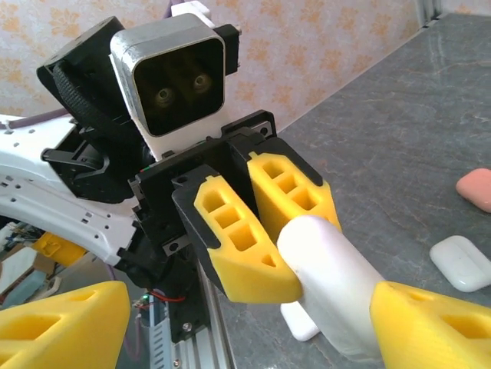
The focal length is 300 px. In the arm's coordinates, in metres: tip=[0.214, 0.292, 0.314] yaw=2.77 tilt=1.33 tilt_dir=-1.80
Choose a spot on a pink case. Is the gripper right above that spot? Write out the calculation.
Pink case: at (476, 188)
Where the gripper would land: below the image
Error right in the image ≈ 0.162 m
Error up in the image ≈ 0.217 m
Image right, in the arm's axes = (cos(yaw), sin(yaw)) = (cos(2.77), sin(2.77)) = (-0.932, 0.363)
Image up, in the arm's axes = (-sin(yaw), cos(yaw)) = (-0.363, -0.932)
Move = error right × image right + error up × image up = 0.162 × (-0.932, 0.363) + 0.217 × (-0.363, -0.932) = (-0.230, -0.143) m
Goal = tip + move = (0.214, 0.292) + (-0.230, -0.143) = (-0.016, 0.149) m
Length of the move = √((-0.230)² + (-0.143)²) = 0.271 m
Lined up (within 0.02 m)? 0.271 ≥ 0.02, so no
